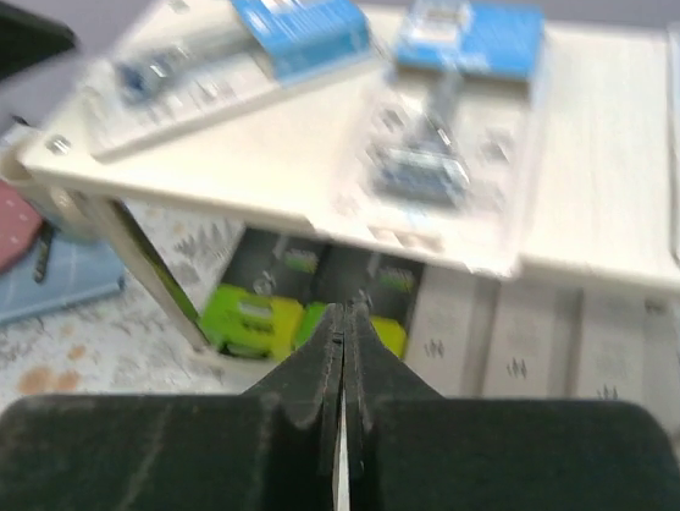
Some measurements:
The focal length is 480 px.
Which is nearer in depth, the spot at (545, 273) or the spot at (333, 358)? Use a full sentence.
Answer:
Comparing the spot at (545, 273) with the spot at (333, 358), the nearer to the camera is the spot at (333, 358).
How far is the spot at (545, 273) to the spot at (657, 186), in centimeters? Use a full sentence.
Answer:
Between the spot at (545, 273) and the spot at (657, 186), the distance is 7.9 centimetres.
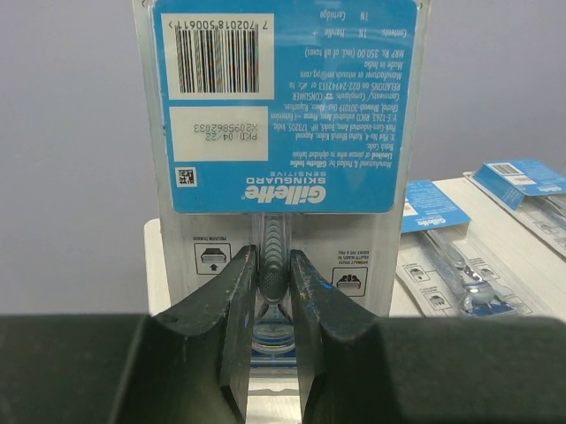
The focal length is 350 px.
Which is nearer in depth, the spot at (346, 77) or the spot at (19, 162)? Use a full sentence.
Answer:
Comparing the spot at (346, 77) with the spot at (19, 162), the nearer to the camera is the spot at (346, 77).
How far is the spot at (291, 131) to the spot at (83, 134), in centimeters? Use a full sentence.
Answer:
Between the spot at (291, 131) and the spot at (83, 134), the distance is 32.3 centimetres.
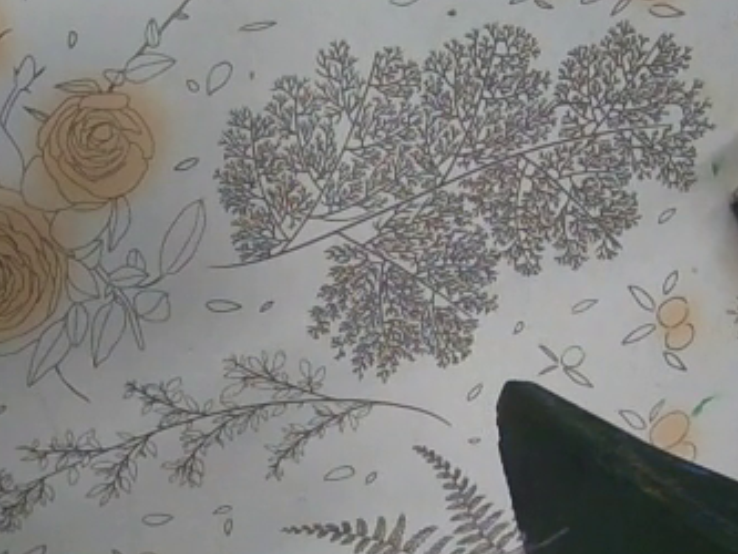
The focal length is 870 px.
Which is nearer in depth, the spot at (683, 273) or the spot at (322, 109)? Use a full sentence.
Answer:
Comparing the spot at (683, 273) with the spot at (322, 109), the nearer to the camera is the spot at (322, 109).
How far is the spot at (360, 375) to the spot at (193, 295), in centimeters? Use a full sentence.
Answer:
Between the spot at (360, 375) and the spot at (193, 295), the distance is 5.0 centimetres.
